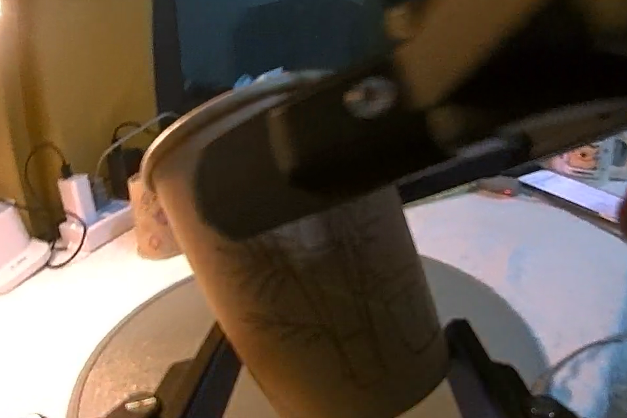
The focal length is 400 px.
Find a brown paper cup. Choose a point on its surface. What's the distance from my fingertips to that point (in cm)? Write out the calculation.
Where the fingertips would meet: at (338, 332), depth: about 13.1 cm
Brown paper cup: at (325, 306), depth: about 8.6 cm
Forward = object depth - fingertip depth = 8.6 - 13.1 = -4.5 cm
Right of the fingertips: about -0.3 cm
Down from the fingertips: about -1.8 cm
Distance = sqrt(forward^2 + right^2 + down^2) = sqrt((-4.5)^2 + (-0.3)^2 + (-1.8)^2) = 4.9 cm
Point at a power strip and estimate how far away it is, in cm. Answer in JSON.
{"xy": [114, 218], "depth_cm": 45.6}
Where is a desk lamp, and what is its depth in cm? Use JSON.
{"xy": [5, 256], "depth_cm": 36.2}
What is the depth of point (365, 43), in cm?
114.9
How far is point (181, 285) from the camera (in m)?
0.343
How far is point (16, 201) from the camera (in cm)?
39.1
